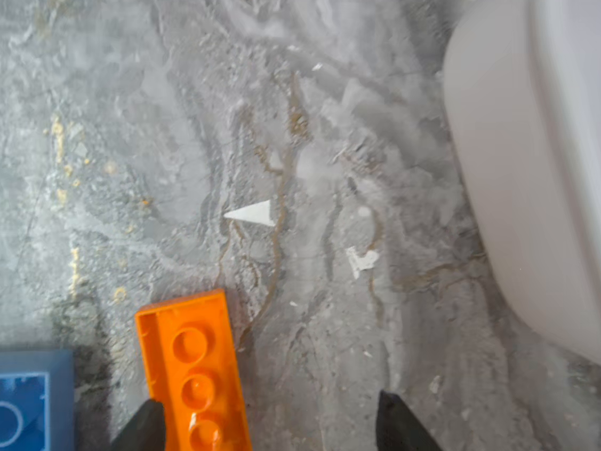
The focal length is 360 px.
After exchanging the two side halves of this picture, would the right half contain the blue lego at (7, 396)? yes
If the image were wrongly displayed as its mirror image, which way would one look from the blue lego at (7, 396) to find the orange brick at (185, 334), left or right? left
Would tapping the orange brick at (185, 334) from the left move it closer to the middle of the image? yes
